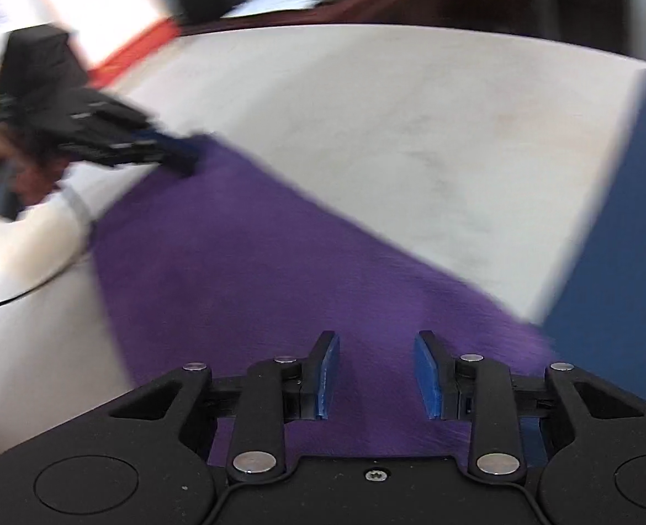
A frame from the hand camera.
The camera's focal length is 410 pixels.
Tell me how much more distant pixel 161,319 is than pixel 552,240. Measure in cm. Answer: 6.8 cm.
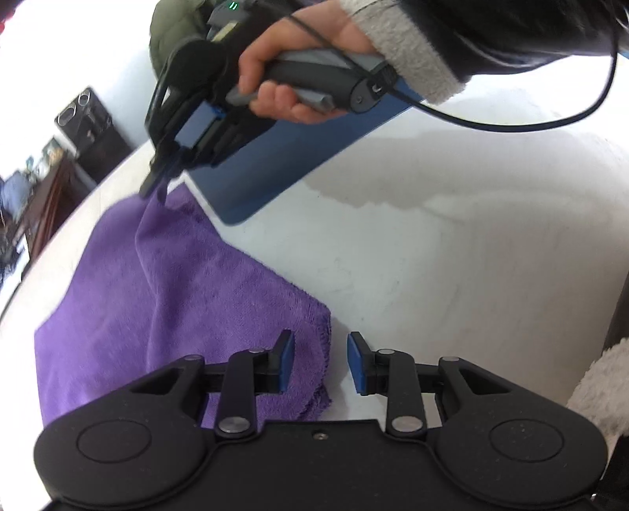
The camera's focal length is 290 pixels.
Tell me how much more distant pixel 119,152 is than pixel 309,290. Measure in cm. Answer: 104.5 cm.
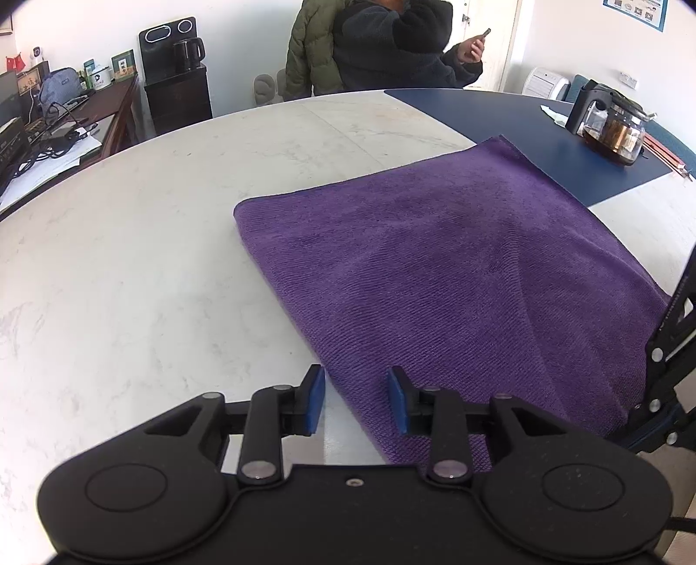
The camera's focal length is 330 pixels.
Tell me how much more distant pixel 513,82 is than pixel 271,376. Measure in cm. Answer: 221.3 cm.
